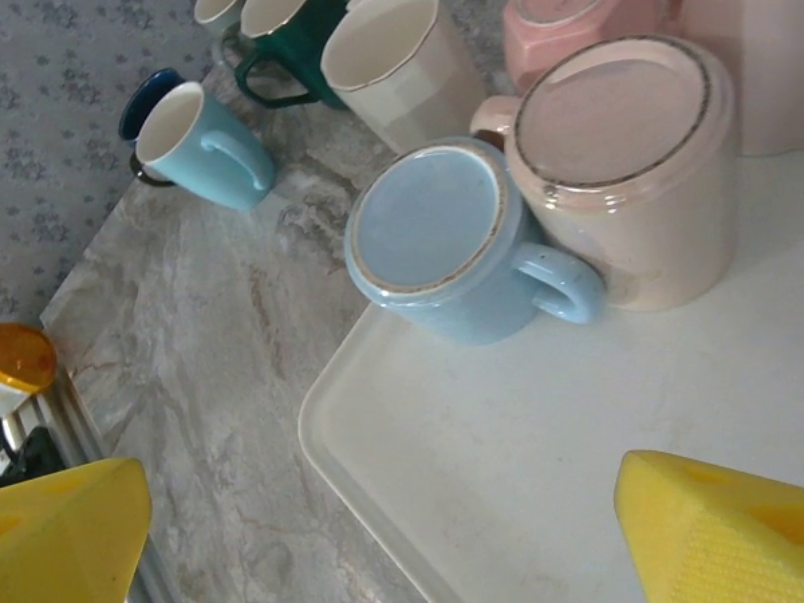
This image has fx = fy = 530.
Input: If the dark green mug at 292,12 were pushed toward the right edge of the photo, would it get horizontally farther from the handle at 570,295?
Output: no
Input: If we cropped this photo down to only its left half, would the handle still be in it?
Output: no
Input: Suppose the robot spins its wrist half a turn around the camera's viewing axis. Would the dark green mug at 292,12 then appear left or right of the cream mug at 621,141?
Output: right
